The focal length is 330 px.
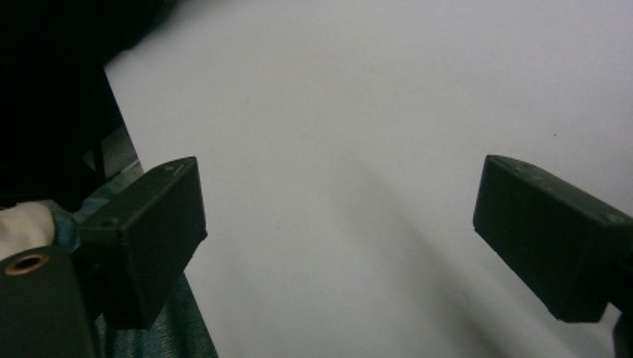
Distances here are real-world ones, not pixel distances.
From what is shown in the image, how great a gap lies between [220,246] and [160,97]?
168 mm

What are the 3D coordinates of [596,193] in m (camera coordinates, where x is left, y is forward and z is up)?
(-0.115, 0.132, -0.006)

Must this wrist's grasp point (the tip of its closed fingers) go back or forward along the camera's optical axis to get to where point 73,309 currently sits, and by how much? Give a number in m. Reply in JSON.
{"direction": "back", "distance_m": 0.062}

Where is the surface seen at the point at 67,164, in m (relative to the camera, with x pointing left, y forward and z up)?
(0.337, 0.438, 0.019)

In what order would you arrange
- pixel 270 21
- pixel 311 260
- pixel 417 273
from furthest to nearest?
1. pixel 270 21
2. pixel 311 260
3. pixel 417 273

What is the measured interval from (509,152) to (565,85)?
0.047 metres

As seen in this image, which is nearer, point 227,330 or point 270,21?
point 227,330

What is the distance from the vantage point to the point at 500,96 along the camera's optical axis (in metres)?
0.170

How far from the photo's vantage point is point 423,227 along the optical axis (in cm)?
15.0

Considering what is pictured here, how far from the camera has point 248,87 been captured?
9.74 inches

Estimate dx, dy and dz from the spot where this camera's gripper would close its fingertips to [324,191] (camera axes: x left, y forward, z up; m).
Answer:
(0.004, 0.066, -0.001)

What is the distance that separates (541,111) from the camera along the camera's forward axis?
158mm

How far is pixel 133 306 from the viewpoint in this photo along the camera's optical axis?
67 millimetres

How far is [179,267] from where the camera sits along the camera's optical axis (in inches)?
3.22

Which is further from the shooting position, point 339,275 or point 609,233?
point 339,275

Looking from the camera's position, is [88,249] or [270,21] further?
[270,21]

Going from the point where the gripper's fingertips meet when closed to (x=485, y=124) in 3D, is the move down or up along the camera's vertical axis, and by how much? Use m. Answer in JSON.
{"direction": "up", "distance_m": 0.034}

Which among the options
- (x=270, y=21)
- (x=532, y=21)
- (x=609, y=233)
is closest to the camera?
(x=609, y=233)

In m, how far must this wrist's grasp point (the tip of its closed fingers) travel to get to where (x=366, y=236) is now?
0.052

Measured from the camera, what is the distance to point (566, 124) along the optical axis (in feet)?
0.494

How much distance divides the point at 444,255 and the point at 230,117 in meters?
0.172

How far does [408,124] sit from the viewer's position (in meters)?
0.181

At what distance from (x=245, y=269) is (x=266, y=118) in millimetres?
103

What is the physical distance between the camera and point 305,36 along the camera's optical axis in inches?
10.04

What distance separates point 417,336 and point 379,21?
205 mm

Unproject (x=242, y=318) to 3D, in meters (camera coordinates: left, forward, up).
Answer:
(0.036, 0.158, -0.069)

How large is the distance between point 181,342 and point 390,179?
140 millimetres
